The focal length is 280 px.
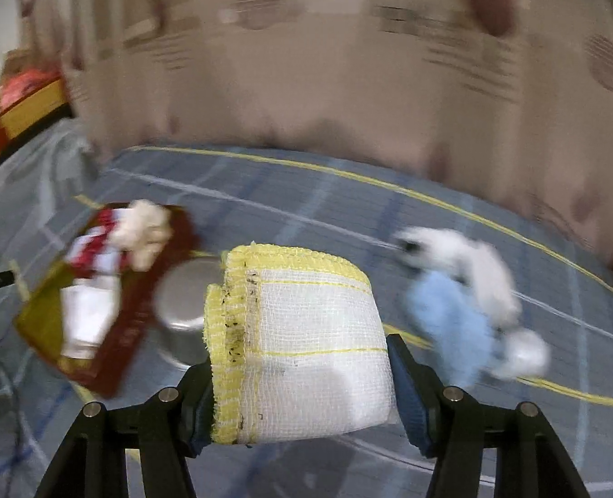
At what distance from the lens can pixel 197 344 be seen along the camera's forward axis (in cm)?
21.6

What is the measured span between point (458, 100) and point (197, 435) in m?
0.41

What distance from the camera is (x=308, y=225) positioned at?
0.35 m

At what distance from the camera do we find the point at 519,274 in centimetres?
28.5

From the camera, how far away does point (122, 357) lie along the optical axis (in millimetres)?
212

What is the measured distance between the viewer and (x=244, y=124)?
47.3cm

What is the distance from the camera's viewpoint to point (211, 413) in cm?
7.1

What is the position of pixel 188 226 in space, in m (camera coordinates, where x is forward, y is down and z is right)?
(0.313, -0.028, -0.141)

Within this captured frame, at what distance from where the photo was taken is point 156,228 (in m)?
0.28

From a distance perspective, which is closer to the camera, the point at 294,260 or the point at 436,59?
the point at 294,260

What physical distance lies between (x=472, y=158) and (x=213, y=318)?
1.311 ft

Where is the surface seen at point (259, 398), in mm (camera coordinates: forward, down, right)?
(75, 45, -14)

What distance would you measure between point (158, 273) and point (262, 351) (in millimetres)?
232

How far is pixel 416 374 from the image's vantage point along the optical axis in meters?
0.08

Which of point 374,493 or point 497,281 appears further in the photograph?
point 497,281

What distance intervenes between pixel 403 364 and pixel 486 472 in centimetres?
19.0

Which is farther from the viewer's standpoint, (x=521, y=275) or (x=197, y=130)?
(x=197, y=130)

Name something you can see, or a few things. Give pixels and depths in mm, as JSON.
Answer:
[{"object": "steel bowl", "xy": [185, 303], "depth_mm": 227}, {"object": "light blue cloth", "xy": [448, 322], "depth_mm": 219}]
